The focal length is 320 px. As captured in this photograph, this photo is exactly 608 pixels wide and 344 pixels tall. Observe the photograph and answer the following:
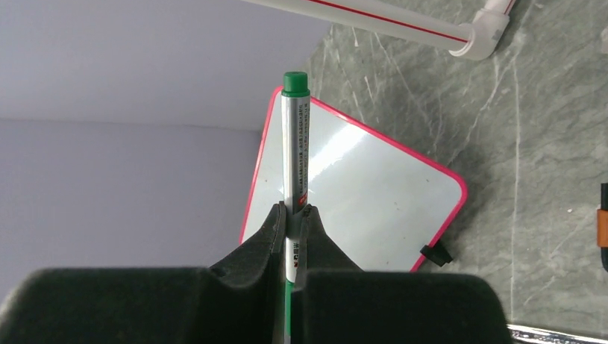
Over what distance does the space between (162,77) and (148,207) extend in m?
0.334

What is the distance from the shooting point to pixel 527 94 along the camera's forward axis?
0.324 metres

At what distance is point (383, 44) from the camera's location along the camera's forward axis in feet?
1.697

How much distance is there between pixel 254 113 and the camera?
37.63 inches

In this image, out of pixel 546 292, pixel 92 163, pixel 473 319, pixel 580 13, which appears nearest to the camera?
pixel 473 319

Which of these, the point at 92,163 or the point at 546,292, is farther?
the point at 92,163

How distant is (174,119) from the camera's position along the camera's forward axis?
0.908 meters

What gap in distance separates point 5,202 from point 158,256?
0.339 m

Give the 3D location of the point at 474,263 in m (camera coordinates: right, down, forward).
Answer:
(0.203, 0.108, 0.378)

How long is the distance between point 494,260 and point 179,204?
29.68 inches

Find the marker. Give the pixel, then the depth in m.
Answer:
[294,133], 0.125 m

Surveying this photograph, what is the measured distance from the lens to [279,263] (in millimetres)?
80

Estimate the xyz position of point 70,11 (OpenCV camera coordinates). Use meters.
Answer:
(-0.382, -0.262, 0.529)

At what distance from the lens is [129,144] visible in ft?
2.855

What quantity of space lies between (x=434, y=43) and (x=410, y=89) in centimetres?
14.5

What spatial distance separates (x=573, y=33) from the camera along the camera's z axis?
288 mm

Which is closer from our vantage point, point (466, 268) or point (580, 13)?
point (580, 13)

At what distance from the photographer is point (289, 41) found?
68.0cm
